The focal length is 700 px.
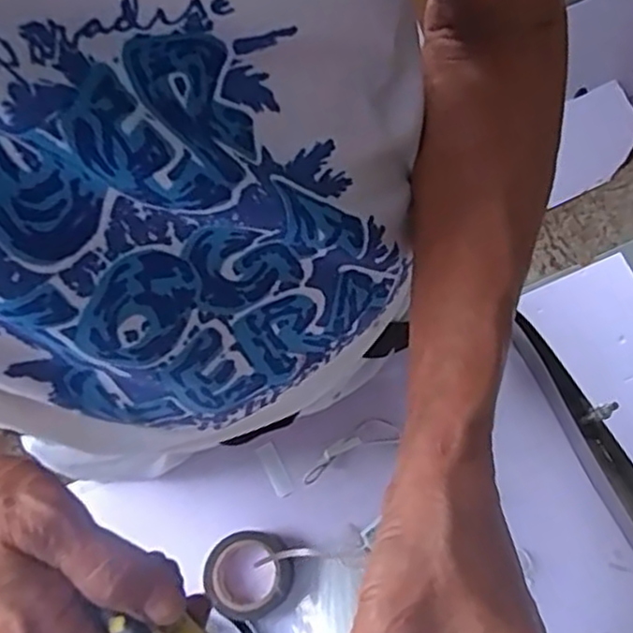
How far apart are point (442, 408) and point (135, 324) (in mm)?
128

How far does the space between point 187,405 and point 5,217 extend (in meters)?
0.132

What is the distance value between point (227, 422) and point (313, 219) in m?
0.130

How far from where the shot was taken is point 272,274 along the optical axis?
318 millimetres

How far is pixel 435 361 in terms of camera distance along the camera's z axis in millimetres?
302

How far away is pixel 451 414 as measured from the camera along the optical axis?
282 mm

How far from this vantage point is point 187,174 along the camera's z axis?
251 millimetres

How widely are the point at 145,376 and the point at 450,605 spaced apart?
0.161 metres

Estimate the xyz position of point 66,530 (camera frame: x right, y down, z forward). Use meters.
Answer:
(-0.092, 0.081, 0.279)

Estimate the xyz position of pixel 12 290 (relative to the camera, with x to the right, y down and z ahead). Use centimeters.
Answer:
(-10.2, -0.9, 25.8)

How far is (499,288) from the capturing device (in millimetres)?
299

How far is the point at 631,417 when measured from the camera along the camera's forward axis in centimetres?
49.0

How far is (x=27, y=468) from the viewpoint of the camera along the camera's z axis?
0.292 m

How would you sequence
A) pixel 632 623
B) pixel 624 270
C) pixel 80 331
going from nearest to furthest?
1. pixel 80 331
2. pixel 632 623
3. pixel 624 270

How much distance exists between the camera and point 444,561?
0.834ft

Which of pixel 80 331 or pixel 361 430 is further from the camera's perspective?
pixel 361 430

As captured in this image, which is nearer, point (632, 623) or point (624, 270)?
point (632, 623)

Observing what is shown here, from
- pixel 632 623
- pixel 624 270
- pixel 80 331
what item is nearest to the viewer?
pixel 80 331

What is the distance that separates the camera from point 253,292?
318mm

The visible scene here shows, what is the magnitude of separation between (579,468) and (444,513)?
254mm

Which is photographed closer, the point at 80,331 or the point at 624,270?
the point at 80,331

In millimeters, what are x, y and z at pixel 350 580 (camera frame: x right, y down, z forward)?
(24, 176, 463)

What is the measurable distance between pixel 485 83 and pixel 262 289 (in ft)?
0.473
